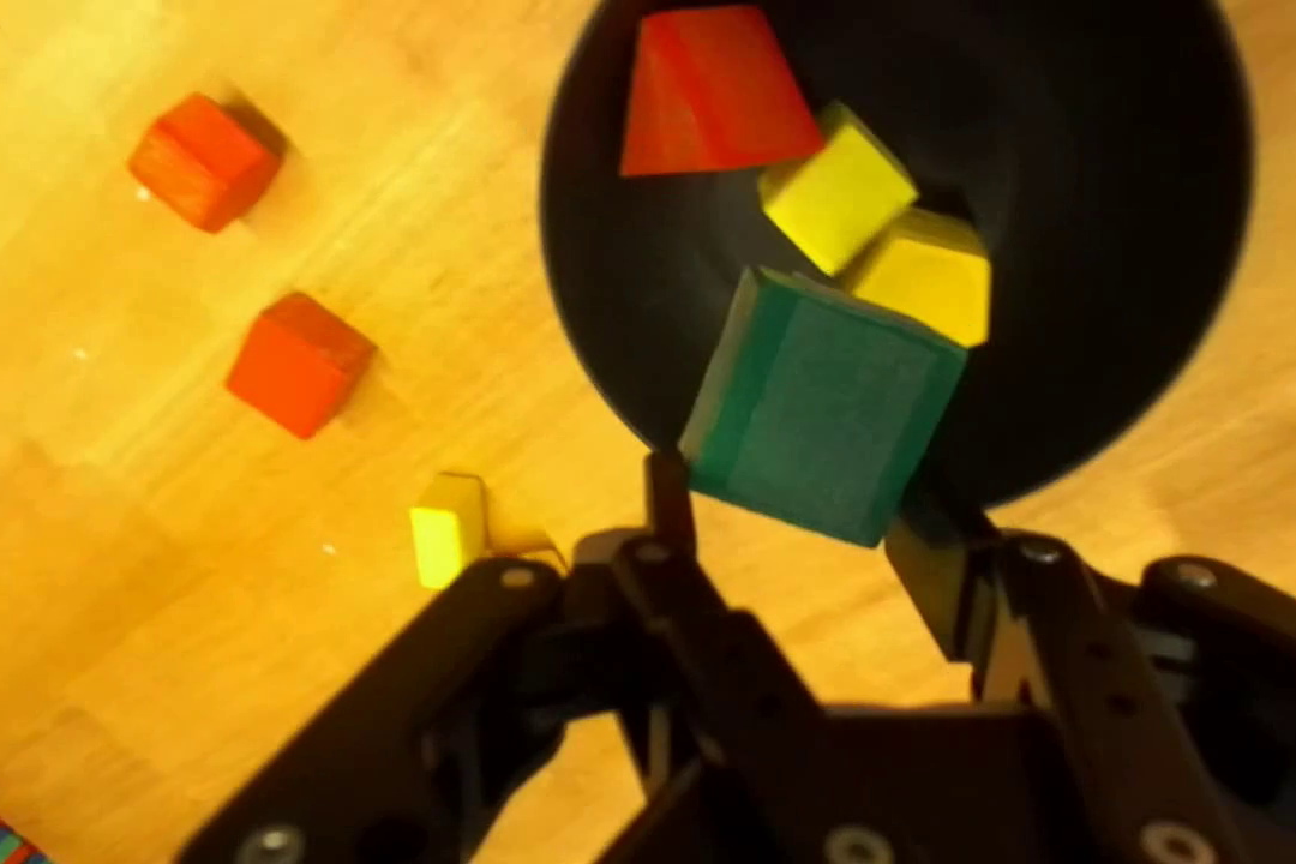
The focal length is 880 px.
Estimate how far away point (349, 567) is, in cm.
39.3
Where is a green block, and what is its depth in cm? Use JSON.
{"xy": [828, 409], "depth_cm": 15.0}
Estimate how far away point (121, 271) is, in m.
0.343
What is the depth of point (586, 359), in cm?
24.8
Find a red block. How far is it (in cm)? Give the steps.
Pixel: (713, 103)
Endpoints: (629, 94), (797, 84)
Size in pixels = √((797 - 629)² + (94 - 84)²) = 168 px
True size ≈ 4.6 cm
Depth = focal length · true size / size in pixels = 880 · 4.6 / 168 = 24.1 cm
